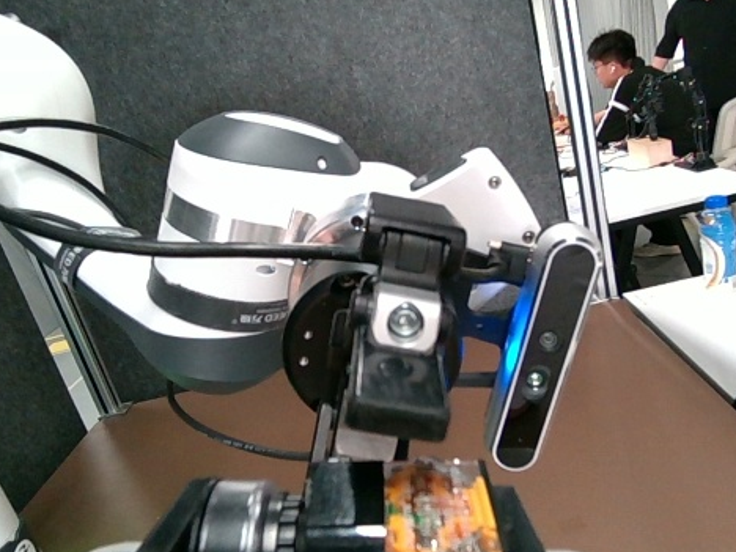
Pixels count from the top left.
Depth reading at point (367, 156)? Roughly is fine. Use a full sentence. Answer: The depth at point (367, 156) is 1.3 metres.
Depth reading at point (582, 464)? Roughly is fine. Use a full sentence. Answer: The depth at point (582, 464) is 0.8 metres.
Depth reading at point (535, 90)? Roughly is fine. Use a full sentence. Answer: The depth at point (535, 90) is 1.3 metres.
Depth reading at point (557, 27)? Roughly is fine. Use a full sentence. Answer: The depth at point (557, 27) is 1.2 metres.
